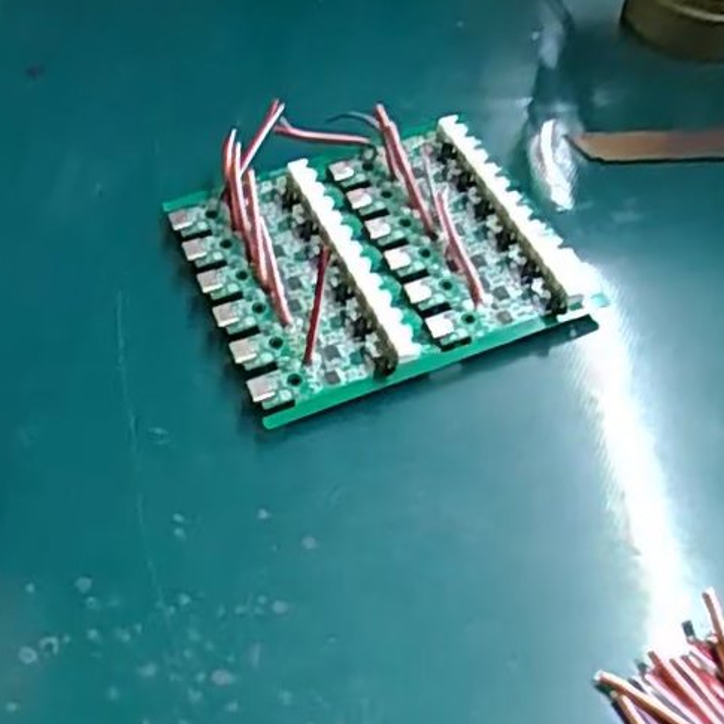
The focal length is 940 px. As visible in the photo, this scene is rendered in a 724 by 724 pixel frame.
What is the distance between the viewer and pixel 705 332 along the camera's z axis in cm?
32.6

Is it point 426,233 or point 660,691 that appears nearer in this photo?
point 660,691

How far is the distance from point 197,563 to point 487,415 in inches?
4.11

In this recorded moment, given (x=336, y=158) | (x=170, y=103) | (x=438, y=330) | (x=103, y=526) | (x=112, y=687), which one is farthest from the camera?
(x=170, y=103)

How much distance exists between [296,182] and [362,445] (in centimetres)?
10.4

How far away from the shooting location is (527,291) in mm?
319

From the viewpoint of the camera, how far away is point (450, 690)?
0.255 m

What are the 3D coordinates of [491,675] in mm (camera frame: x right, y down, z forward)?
(36, 86, 258)

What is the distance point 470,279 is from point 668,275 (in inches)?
2.87

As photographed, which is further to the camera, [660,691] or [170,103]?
[170,103]

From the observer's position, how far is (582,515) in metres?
0.286

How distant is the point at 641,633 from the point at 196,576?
127mm

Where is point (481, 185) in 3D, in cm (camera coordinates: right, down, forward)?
(4.3, -6.3, 34.2)

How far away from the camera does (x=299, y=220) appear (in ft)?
1.101

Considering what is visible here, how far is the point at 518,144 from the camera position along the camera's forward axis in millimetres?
405

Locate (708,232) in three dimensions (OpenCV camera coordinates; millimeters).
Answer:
(125, -47, 349)

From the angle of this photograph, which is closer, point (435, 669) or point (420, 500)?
point (435, 669)

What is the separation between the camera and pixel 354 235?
0.332m

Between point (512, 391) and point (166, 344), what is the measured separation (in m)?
0.117

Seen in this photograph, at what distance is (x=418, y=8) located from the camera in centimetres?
45.7

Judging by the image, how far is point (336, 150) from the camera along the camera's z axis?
35.5 cm

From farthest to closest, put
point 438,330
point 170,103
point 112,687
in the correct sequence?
point 170,103, point 438,330, point 112,687

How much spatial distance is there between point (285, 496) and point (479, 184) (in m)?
0.137
